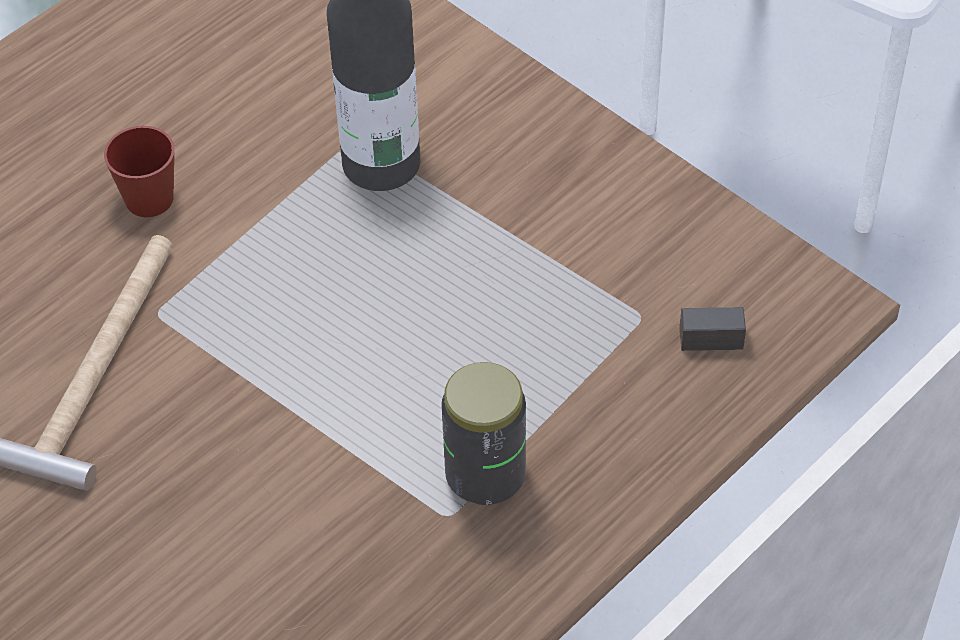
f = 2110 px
the cup seen at (142, 169) z-depth ... 7.7 feet
the block seen at (712, 328) distance from lens ... 7.1 feet
closer to viewer the jar seen at (484, 433) vs the spot at (440, 93) ... the jar seen at (484, 433)
lens-to-spot at (131, 536) distance ... 6.8 feet
the hammer seen at (86, 383) distance from viewpoint ... 7.1 feet
